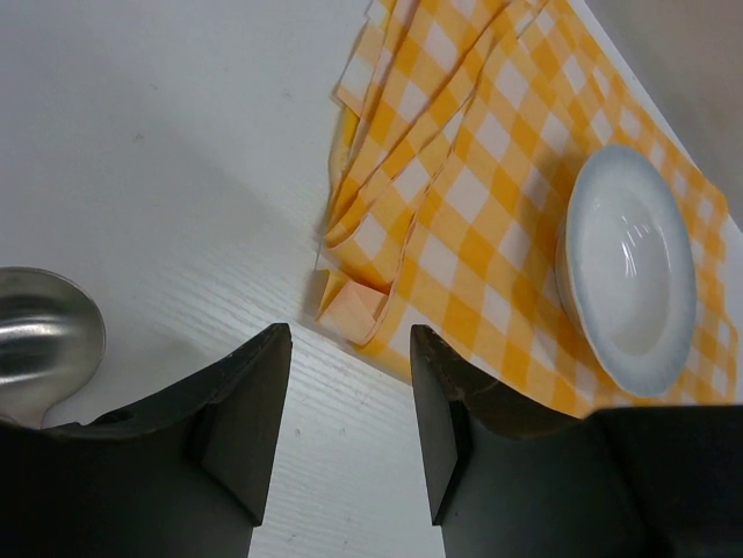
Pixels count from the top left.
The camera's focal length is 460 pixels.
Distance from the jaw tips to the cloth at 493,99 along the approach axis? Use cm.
Looks like 20.2cm.

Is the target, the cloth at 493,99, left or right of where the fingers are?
Right, judging by the image.

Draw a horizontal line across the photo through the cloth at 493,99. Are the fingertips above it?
No.

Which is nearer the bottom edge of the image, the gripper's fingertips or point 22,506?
Point 22,506 is nearer the bottom of the image than the gripper's fingertips.

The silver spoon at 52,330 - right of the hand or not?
No.

